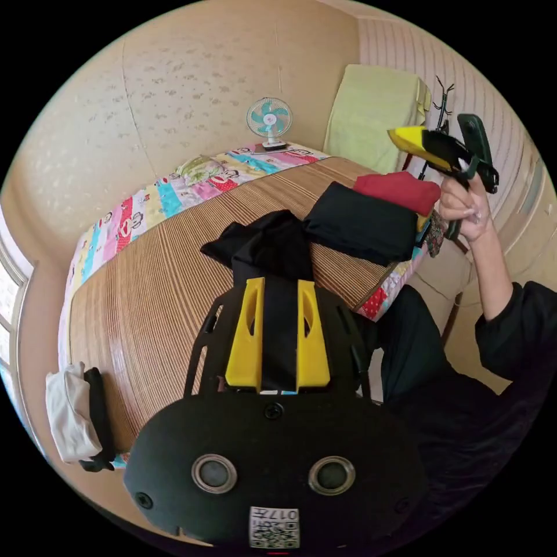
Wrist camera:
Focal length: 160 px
**How far does the camera sit from the spot at <150, 328> (mm)? A rough figure will do.**
427 mm

**Could you estimate how far the spot at <379, 178> is from the camera (mm)? A rough figure will do.**
515 mm

**What is the distance between the spot at <203, 221> and the spot at <379, 178>, measured point to point (mm)? A rough figure will do.**
805 mm

**Could you tell me how far apart the spot at <150, 328> and the spot at <194, 175> really are (mm)? A rough figure will do.**
1230 mm

**What's the camera's distance to the spot at <170, 242> (mm)? A rough figure will do.**
644 mm

**Say the depth of the spot at <194, 175>. I need it in mm. A rough figure will do.**
1038 mm

